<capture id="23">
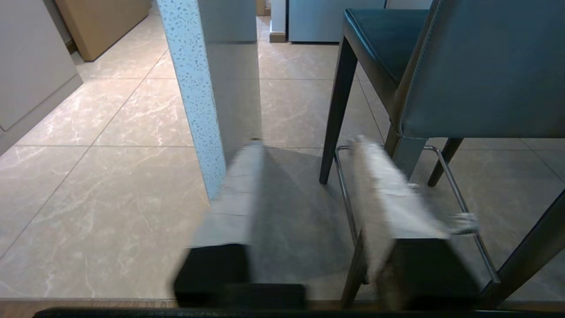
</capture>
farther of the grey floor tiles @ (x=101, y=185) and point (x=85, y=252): the grey floor tiles @ (x=101, y=185)
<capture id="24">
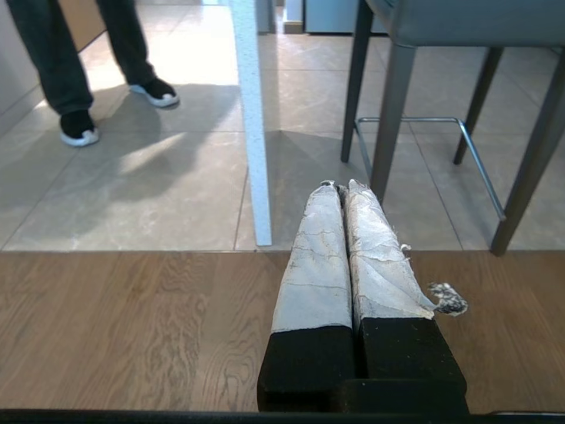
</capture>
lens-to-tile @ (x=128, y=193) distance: 119.1 cm
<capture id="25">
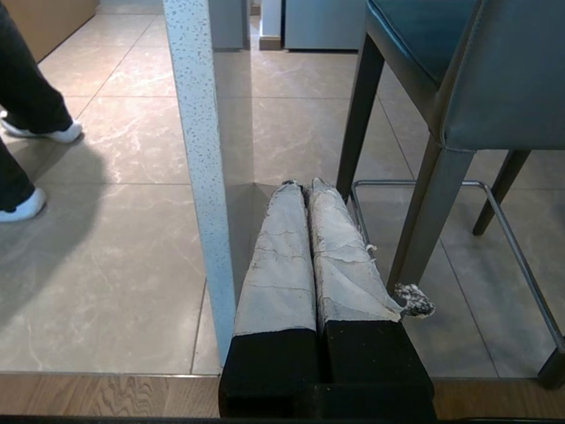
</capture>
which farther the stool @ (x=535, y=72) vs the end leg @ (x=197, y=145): the end leg
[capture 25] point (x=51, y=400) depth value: 70.9 cm
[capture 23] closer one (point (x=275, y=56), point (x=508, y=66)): point (x=508, y=66)
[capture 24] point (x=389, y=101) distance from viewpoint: 70.3 cm
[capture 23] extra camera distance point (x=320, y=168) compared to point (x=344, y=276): 30.9 cm
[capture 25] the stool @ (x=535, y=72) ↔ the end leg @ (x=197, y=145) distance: 33.0 cm
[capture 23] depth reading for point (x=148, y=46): 194.5 cm
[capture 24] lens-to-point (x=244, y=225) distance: 107.1 cm
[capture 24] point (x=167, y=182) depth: 122.6 cm
